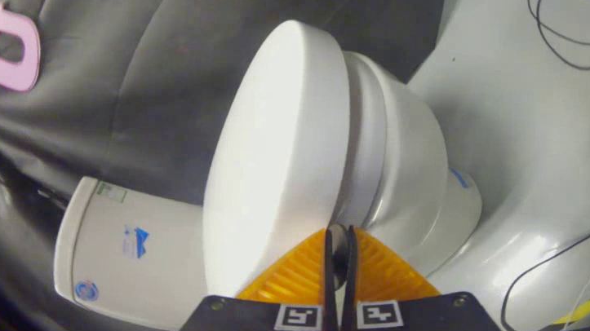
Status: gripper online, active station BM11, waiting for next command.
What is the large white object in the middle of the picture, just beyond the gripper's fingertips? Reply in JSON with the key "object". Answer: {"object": "toilet"}
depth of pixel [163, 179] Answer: roughly 829mm
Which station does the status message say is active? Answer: Station BM11
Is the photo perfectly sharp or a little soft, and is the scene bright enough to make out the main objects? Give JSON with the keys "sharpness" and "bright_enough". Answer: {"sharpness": "a little soft", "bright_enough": true}
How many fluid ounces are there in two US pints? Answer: 32 US fluid ounces
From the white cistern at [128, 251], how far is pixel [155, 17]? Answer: roughly 553mm
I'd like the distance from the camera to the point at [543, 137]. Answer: roughly 302mm
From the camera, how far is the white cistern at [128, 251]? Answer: roughly 398mm
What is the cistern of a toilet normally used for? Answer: It holds the water that is released to flush the bowl.
